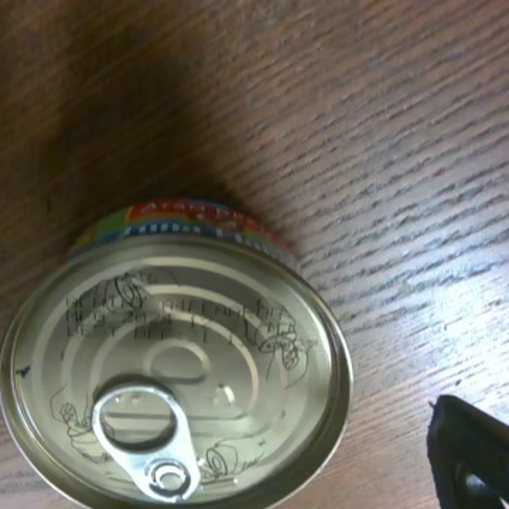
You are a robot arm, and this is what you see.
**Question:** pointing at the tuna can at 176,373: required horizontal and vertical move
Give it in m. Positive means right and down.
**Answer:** (-0.004, -0.005)

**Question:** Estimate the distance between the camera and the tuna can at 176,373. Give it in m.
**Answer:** 0.100

